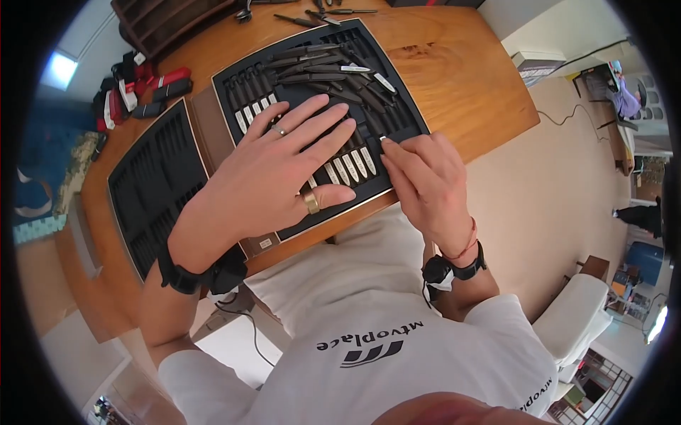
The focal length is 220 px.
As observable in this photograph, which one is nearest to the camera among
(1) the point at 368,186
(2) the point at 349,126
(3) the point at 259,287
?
(2) the point at 349,126

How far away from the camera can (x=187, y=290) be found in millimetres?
167

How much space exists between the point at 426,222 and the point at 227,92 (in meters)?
0.285

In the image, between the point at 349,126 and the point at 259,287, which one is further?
the point at 259,287

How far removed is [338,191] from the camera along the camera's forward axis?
0.206 metres

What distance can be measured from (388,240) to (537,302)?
1.760m

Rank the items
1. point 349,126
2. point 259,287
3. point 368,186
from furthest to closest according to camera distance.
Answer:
1. point 259,287
2. point 368,186
3. point 349,126

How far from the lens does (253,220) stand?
17.2cm

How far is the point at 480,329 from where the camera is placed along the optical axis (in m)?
0.215

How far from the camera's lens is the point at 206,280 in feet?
0.605

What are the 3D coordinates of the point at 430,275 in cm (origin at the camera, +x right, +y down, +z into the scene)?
(11.6, 8.9, 28.0)

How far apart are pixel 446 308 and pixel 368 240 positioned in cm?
23.2

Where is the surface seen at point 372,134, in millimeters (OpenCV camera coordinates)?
(29, -92, 245)

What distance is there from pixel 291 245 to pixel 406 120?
0.213 meters

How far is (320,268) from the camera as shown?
17.19 inches

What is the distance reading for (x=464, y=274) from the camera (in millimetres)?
279

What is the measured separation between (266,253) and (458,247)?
238 millimetres

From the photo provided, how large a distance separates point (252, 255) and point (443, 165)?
245 mm

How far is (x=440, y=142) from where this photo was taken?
0.686 ft

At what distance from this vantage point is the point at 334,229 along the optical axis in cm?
26.4

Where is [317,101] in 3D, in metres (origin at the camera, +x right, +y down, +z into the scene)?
(-0.033, -0.118, 0.210)

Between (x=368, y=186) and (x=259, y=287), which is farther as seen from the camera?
(x=259, y=287)
